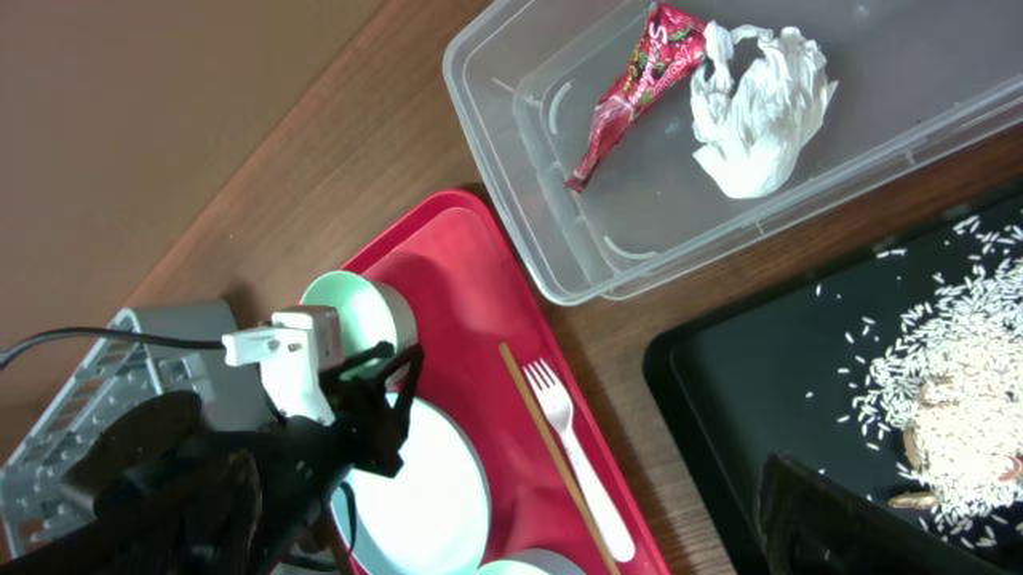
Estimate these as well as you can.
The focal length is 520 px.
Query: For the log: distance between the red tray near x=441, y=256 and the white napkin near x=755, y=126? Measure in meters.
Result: Around 0.263 m.
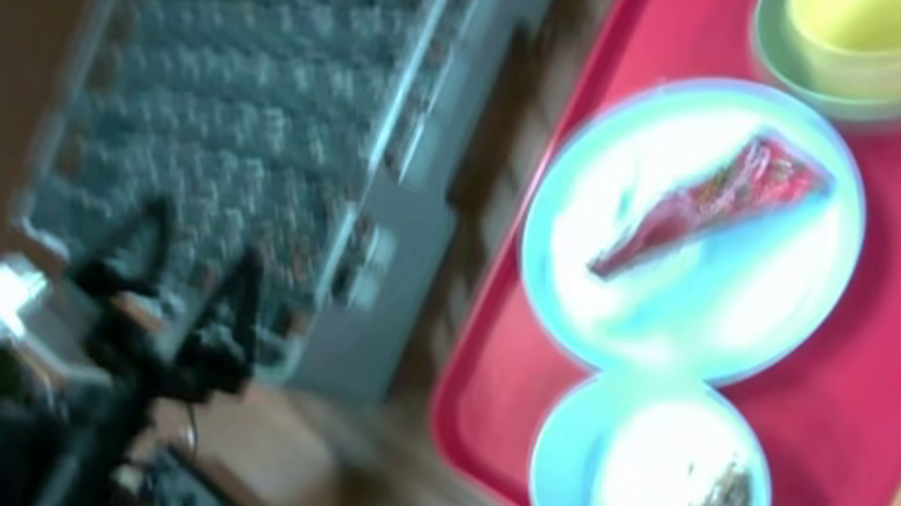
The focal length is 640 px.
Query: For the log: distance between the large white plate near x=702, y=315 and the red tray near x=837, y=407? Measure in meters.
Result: Around 0.081 m.
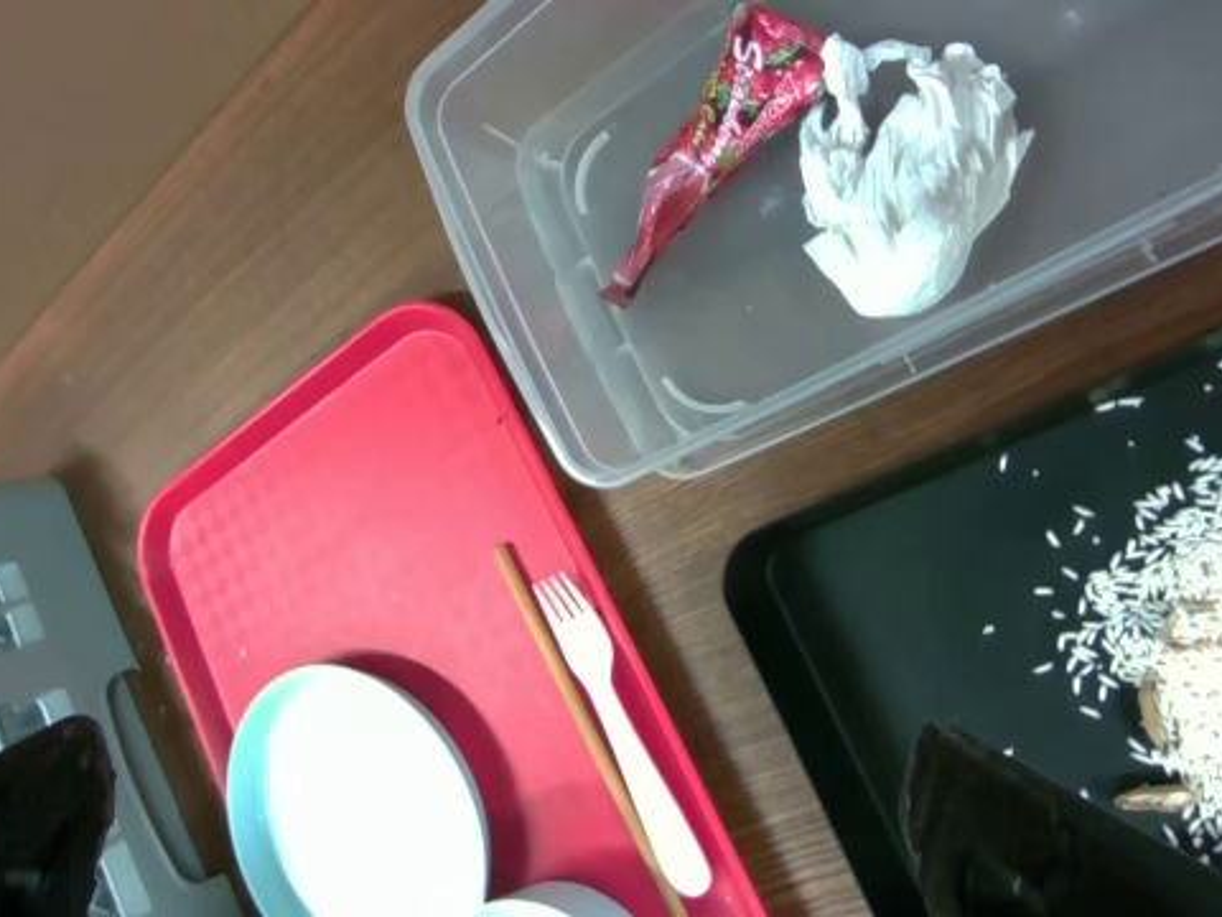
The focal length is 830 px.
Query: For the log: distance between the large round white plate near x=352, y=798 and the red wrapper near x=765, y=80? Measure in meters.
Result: Around 0.428 m.
